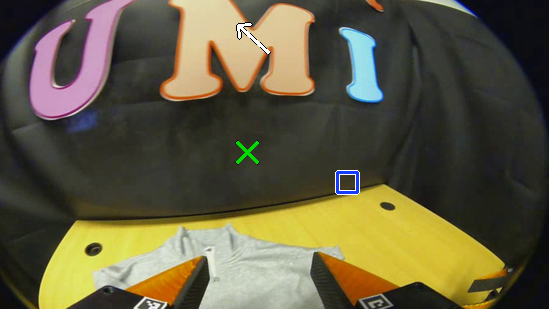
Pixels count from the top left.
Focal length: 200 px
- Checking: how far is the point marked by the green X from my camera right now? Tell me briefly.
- The depth is 44.9 centimetres.
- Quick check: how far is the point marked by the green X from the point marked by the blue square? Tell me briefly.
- I get 34.9 centimetres.
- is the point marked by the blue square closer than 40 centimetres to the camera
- Nope.
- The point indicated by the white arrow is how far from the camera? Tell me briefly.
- Around 34.7 centimetres.
